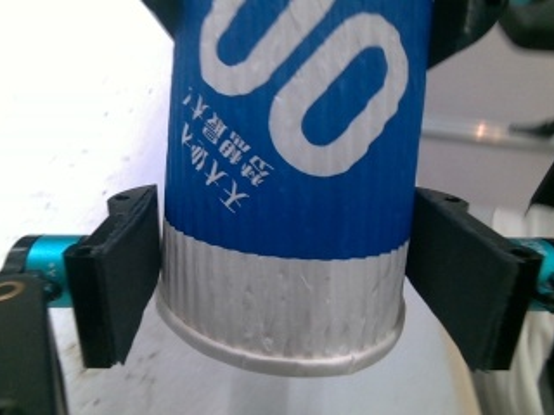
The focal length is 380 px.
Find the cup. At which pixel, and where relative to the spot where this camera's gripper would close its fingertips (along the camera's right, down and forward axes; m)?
(288, 182), offset (0.001, -0.012, -0.041)

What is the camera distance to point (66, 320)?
7.28 inches

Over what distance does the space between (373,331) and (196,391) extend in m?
0.119

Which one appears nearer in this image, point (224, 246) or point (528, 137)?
point (224, 246)

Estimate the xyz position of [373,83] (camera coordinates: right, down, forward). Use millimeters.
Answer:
(17, -22, 69)

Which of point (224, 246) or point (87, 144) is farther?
point (87, 144)

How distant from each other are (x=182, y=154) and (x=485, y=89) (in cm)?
148.7

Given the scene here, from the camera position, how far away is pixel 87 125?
27.6 cm

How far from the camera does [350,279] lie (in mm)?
79

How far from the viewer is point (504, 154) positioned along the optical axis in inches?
44.67

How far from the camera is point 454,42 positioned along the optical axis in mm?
83

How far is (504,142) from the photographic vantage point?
3.823ft

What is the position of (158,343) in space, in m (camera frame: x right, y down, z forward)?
(-0.059, 0.068, 0.182)

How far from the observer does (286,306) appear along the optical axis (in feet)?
0.254

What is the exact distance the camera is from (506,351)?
0.240 ft

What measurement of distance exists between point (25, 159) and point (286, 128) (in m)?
0.255

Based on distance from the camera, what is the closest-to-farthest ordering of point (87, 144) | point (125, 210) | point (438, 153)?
point (125, 210) → point (87, 144) → point (438, 153)

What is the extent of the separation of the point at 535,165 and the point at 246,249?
1.279 metres
